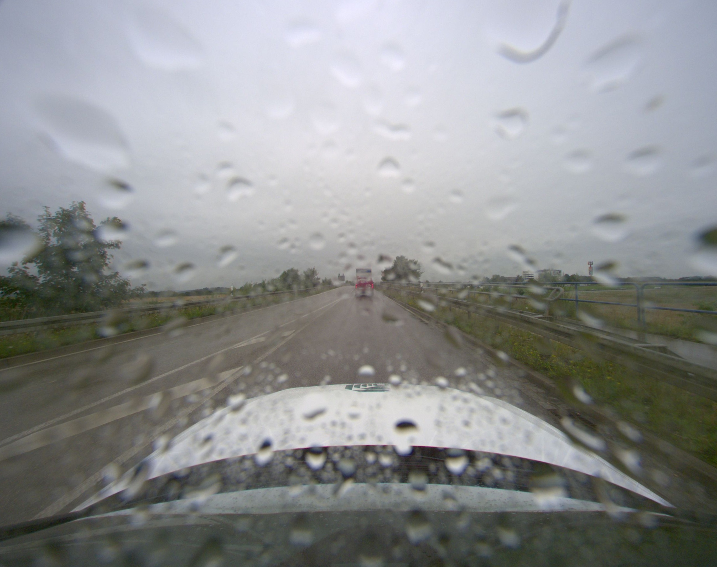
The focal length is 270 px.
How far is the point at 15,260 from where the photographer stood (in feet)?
33.5

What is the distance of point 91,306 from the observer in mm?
10541

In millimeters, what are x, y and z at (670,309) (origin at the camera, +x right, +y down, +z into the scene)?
(7012, 612, 6121)

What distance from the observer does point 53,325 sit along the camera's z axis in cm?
697

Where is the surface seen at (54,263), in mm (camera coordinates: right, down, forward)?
(-11628, -697, 10091)

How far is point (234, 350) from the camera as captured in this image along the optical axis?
20.4 feet

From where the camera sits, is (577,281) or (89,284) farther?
(89,284)

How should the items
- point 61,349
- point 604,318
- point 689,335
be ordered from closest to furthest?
1. point 689,335
2. point 61,349
3. point 604,318

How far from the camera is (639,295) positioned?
6861 mm

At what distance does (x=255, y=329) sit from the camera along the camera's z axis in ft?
30.0

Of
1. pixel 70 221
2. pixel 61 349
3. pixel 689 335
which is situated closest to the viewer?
pixel 689 335

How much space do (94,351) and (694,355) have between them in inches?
502

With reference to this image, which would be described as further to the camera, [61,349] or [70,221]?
[70,221]

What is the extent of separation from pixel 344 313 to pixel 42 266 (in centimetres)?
1164

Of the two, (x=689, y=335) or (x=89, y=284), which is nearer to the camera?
(x=689, y=335)

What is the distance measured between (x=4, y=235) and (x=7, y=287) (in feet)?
6.12

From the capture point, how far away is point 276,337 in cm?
733

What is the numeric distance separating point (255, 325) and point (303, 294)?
1789 cm

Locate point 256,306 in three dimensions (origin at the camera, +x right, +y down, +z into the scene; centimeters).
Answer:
(-667, 150, 1675)

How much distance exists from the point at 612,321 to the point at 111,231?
18846 millimetres

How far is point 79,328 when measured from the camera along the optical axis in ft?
25.9

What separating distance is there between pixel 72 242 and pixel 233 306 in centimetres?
670

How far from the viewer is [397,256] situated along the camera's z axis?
213 feet
